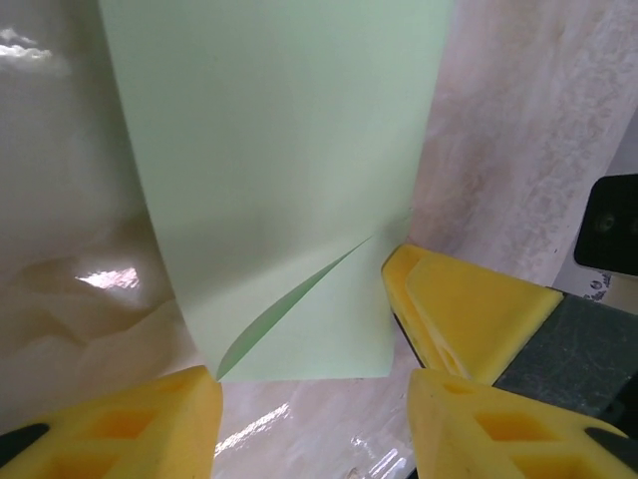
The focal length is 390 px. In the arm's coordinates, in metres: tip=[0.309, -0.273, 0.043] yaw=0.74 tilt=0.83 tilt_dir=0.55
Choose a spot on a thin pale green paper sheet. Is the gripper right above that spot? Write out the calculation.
Thin pale green paper sheet: at (275, 114)
Going straight down, the gripper lands at: (245, 328)
Offset right in the image ~ 0.016 m
Offset up in the image ~ 0.056 m
Image right, in the arm's axes = (cos(yaw), sin(yaw)) = (cos(0.74), sin(0.74)) = (0.738, 0.674)
Image up, in the arm's axes = (-sin(yaw), cos(yaw)) = (-0.674, 0.738)
Move = offset right * image right + offset up * image up = 0.016 * (0.738, 0.674) + 0.056 * (-0.674, 0.738) = (-0.026, 0.052) m
New position = tip + move = (0.309, -0.273) + (-0.026, 0.052) = (0.283, -0.221) m
Length of the move = sqrt((-0.026)**2 + 0.052**2) = 0.058 m
Lined up (within 0.02 m)? 0.058 >= 0.02, so no
